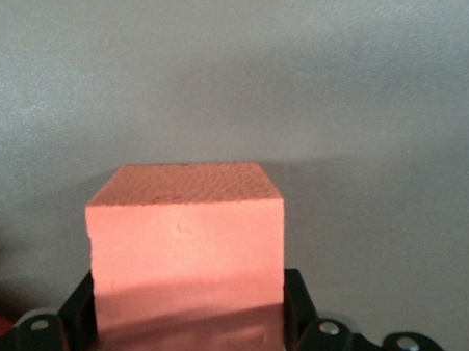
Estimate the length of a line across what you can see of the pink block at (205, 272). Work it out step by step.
Actual span ≈ 5.7 cm
Edges: (94, 280), (283, 268)
Span in the image = √((283 - 94)² + (280 - 268)²) = 189 px
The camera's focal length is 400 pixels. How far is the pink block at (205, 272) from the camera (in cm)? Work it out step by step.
Depth = focal length · actual span / span in the image = 400 · 5.7 / 189 = 12.1 cm
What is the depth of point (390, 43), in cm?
17.4
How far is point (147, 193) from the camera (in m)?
0.13
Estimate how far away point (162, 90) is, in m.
0.17
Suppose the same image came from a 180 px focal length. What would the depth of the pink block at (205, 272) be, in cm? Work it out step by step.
Depth = focal length · actual span / span in the image = 180 · 5.7 / 189 = 5.4 cm
